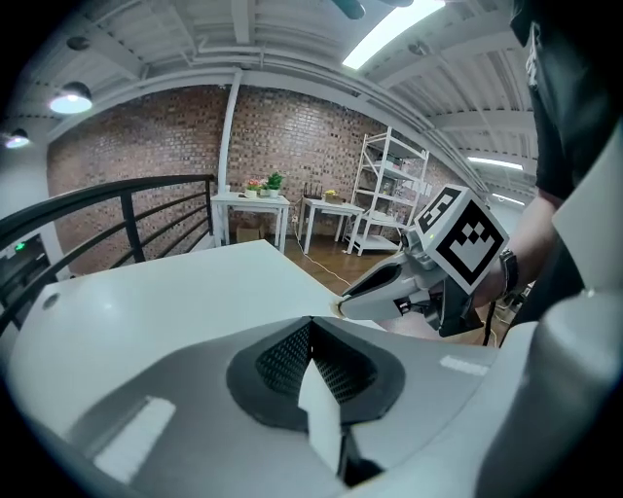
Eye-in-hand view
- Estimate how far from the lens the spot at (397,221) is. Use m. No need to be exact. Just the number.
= 2.62
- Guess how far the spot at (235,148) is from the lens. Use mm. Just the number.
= 1702
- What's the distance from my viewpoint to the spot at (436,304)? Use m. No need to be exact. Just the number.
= 0.13
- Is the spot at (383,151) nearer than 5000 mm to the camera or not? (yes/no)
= yes
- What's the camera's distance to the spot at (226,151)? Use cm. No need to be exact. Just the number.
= 158
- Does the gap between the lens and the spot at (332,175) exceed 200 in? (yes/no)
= no
